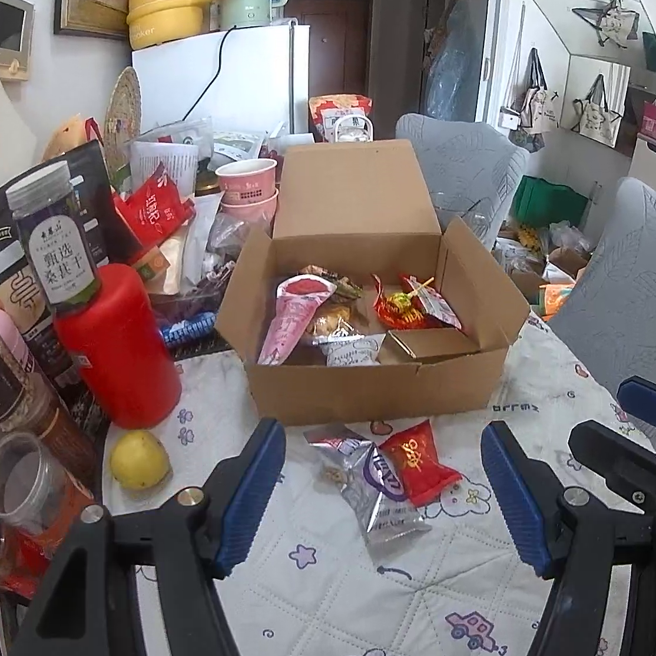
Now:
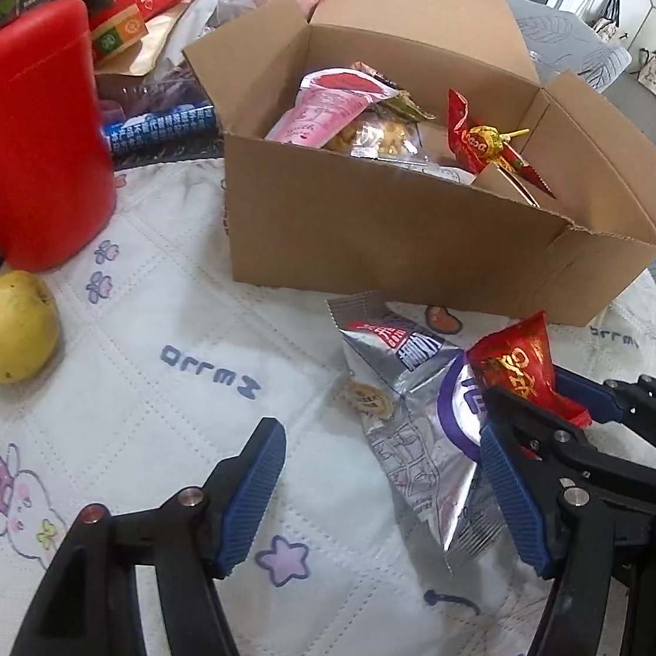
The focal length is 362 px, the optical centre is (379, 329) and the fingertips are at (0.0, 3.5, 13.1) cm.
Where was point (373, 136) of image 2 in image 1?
[323, 326]
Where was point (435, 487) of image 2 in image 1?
[365, 506]
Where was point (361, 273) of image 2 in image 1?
[326, 413]
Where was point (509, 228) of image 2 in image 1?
[388, 378]
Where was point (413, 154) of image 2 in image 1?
[349, 331]
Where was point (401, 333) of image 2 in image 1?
[340, 440]
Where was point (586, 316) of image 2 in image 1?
[480, 402]
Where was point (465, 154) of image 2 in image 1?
[384, 319]
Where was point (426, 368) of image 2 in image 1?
[356, 454]
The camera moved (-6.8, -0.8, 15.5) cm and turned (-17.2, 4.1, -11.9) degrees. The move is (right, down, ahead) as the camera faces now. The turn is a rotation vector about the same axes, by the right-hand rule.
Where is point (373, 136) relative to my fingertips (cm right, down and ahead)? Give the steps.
In image 1: (323, 326)
Lens distortion: significant, but it mostly cancels in the depth
Corrected for the turn = (323, 326) rotated by (17.2, -4.1, 11.9) degrees = (306, 198)
Disparity in x = 306 - 373 = -67 px
Pixels from centre = 306 - 379 = -73 px
Depth = (focal length * move right - pixels from centre * move ahead) / disparity = (362 * (-6.8) - (-73) * 15.5) / (-67) = (-2461.6 - (-1131.5)) / (-67) = -1330.1 / (-67) = 19.9 cm
Right of the camera ≈ -0.4 cm
Down from the camera ≈ -11.8 cm
Offset = (right, down, depth) - fingertips = (-0.4, -11.8, 19.9) - (0.0, 3.5, 13.1) = (-0.4, -15.3, 6.8) cm
Between the fingers? no
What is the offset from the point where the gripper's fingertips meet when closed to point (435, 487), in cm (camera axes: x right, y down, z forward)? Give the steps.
In image 1: (365, 506)
Lens distortion: too large to triangulate
Depth ≈ 12.0 cm
Right of the camera ≈ 2.0 cm
Down from the camera ≈ 5.7 cm
Offset = (right, down, depth) - fingertips = (2.0, 5.7, 12.0) - (0.0, 3.5, 13.1) = (2.0, 2.2, -1.1) cm
Between the fingers? no
